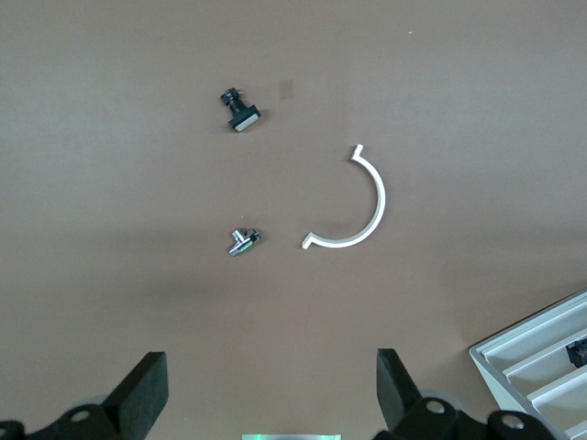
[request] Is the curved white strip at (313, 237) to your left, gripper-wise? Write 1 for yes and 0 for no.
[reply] 0
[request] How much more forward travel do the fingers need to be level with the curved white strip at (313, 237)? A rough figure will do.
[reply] about 44 cm
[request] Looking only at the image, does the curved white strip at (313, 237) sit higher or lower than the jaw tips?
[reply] higher
